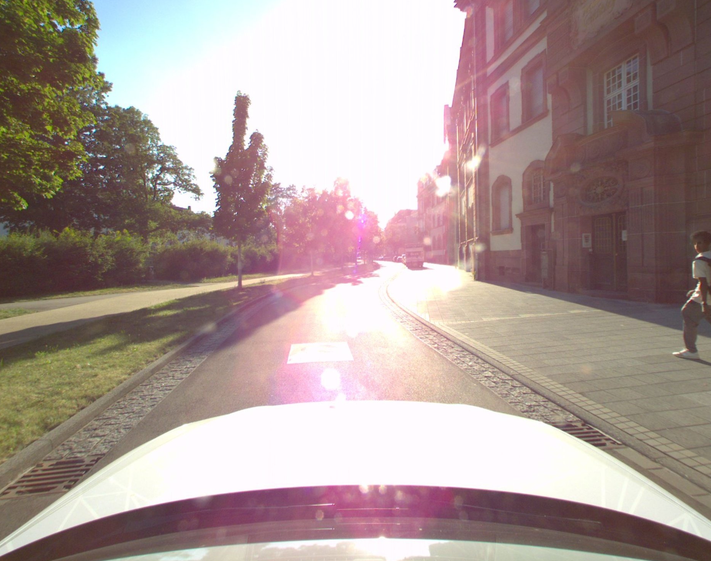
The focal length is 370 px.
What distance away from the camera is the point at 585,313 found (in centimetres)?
843

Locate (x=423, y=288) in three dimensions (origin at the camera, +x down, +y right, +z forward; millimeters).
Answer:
(340, 2890, 15735)

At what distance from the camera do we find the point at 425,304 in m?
11.2

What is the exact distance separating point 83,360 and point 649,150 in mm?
12779

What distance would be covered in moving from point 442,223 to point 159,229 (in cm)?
4741

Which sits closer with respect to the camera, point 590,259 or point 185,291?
point 590,259

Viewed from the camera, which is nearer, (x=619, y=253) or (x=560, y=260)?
(x=619, y=253)

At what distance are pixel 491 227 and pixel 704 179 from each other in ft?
33.0

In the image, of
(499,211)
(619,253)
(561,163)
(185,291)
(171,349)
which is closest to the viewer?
(171,349)

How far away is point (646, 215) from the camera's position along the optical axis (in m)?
9.48

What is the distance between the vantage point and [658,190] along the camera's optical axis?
9.20 metres

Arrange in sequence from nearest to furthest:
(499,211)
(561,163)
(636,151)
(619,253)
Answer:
1. (636,151)
2. (619,253)
3. (561,163)
4. (499,211)

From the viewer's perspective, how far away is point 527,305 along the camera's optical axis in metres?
9.96

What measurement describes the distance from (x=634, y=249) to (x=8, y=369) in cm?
1312

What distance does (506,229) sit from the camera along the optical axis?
17.1m

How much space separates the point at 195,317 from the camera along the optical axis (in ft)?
31.5

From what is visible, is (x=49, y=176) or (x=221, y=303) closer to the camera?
(x=49, y=176)

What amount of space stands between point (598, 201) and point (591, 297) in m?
2.82

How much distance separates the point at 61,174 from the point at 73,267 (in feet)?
23.7

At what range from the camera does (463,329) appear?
7643mm

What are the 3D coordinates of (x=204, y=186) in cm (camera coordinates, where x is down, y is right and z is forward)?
(-1424, -2291, 5578)

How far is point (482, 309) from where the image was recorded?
980 cm

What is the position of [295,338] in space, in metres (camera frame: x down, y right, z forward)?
(1.06, -1.12, 7.01)
